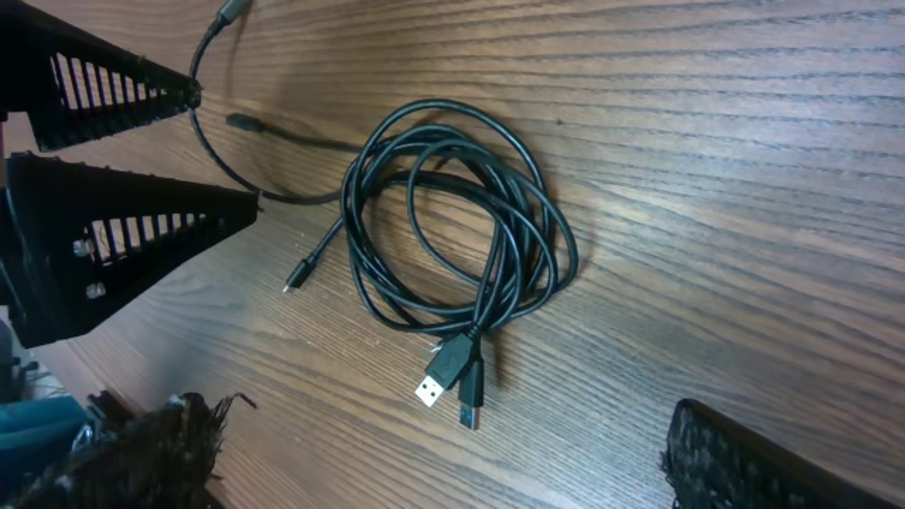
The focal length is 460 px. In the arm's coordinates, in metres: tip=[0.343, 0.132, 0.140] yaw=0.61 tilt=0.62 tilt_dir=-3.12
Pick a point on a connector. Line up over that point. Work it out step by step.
Connector: at (306, 266)
Where the gripper would land: (607, 298)
Offset right in the picture ≈ -0.204 m
Offset up in the picture ≈ 0.001 m
Picture right, in the arm's axes = (cos(yaw), sin(yaw)) = (cos(0.61), sin(0.61)) = (0.820, 0.573)
Picture up, in the arm's axes = (-sin(yaw), cos(yaw)) = (-0.573, 0.820)
Move = offset right × picture right + offset up × picture up = -0.204 × (0.820, 0.573) + 0.001 × (-0.573, 0.820) = (-0.168, -0.116) m
New position = tip + move = (0.343, 0.132) + (-0.168, -0.116) = (0.175, 0.016) m
Distance to move = √((-0.168)² + (-0.116)²) = 0.204 m
Lined up before the move (within 0.02 m)? 0.204 ≥ 0.02, so no
